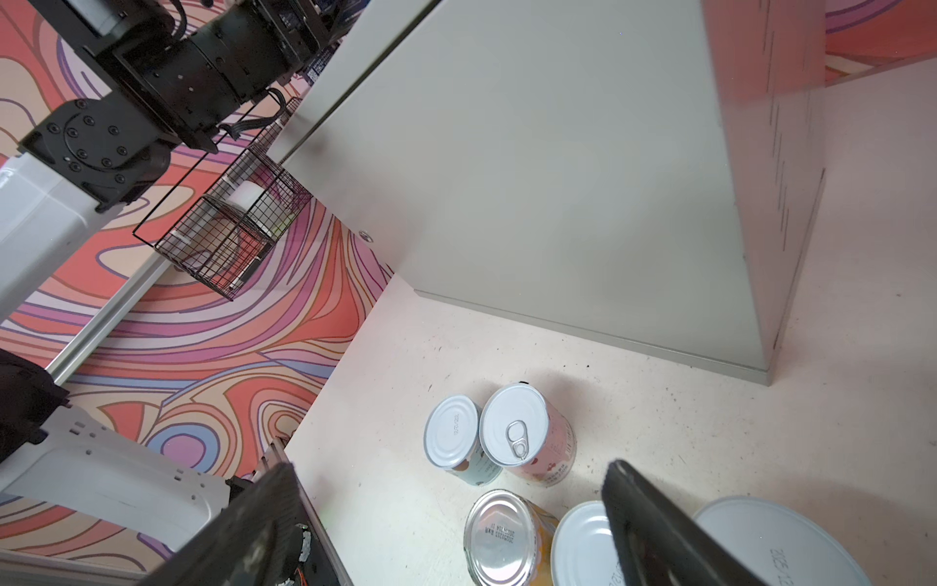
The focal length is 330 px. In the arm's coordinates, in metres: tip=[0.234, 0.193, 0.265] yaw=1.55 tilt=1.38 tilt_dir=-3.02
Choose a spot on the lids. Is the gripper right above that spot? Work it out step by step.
Lids: pixel (583, 548)
Going straight down, the gripper lands: below the image
Gap right in the image ≈ -0.027 m
Gap up in the image ≈ 0.024 m
Image right, in the arm's axes = (cos(yaw), sin(yaw)) = (cos(1.55), sin(1.55)) = (0.021, 1.000)
Image up, in the arm's axes = (-sin(yaw), cos(yaw)) = (-1.000, 0.021)
Move = gap right * image right + gap up * image up = -0.027 * (0.021, 1.000) + 0.024 * (-1.000, 0.021) = (-0.025, -0.026) m
Goal = tip + move = (0.234, 0.193) + (-0.025, -0.026) = (0.209, 0.167) m
Distance to move = sqrt((-0.025)^2 + (-0.026)^2) = 0.036 m
Lined up (within 0.02 m)? 0.036 >= 0.02, so no
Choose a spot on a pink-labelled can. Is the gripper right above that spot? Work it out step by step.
Pink-labelled can: pixel (522, 436)
Going straight down, the gripper lands: below the image
Gap right in the image ≈ -0.057 m
Gap up in the image ≈ 0.109 m
Image right, in the arm's axes = (cos(yaw), sin(yaw)) = (cos(1.55), sin(1.55)) = (0.021, 1.000)
Image up, in the arm's axes = (-sin(yaw), cos(yaw)) = (-1.000, 0.021)
Move = gap right * image right + gap up * image up = -0.057 * (0.021, 1.000) + 0.109 * (-1.000, 0.021) = (-0.110, -0.055) m
Goal = tip + move = (0.234, 0.193) + (-0.110, -0.055) = (0.124, 0.138) m
Distance to move = sqrt((-0.110)^2 + (-0.055)^2) = 0.123 m
Lined up (within 0.02 m)? 0.123 >= 0.02, so no
